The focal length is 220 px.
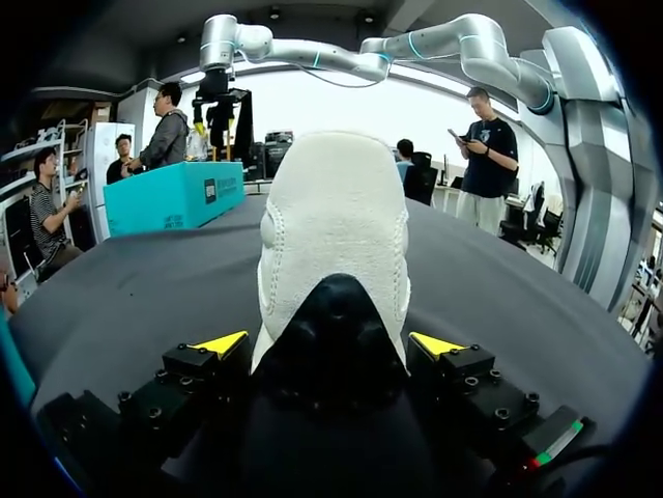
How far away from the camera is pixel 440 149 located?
9.684 ft

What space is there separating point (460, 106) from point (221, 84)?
4.005 m

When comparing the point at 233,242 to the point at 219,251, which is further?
the point at 233,242

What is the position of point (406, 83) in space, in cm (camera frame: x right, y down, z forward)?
(120.3, -267.7, 250.7)

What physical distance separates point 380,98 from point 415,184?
5.508 ft

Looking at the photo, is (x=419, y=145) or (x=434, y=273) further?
(x=419, y=145)

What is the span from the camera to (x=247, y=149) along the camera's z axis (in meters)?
2.038

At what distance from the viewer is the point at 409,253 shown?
0.287 m

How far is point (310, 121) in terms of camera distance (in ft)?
8.829

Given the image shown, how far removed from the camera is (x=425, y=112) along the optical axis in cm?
270.4

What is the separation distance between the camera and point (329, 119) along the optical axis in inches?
106.10

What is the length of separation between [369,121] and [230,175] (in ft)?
9.529

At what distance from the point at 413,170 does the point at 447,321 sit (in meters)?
2.194

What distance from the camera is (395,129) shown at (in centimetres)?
280.7

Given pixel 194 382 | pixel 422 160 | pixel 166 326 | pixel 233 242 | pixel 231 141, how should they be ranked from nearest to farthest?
pixel 194 382 → pixel 166 326 → pixel 233 242 → pixel 422 160 → pixel 231 141

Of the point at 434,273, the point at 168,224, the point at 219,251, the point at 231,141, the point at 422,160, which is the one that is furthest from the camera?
the point at 231,141

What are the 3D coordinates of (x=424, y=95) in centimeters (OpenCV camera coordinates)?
(151.0, -253.2, 259.0)

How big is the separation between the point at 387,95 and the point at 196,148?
306.3 cm

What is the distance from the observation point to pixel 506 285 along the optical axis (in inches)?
7.79

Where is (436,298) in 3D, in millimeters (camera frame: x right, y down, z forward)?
(99, 41, 184)

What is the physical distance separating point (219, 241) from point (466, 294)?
35.0 cm

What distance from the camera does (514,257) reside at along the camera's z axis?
0.908 feet

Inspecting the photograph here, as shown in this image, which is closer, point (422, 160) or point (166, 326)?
point (166, 326)
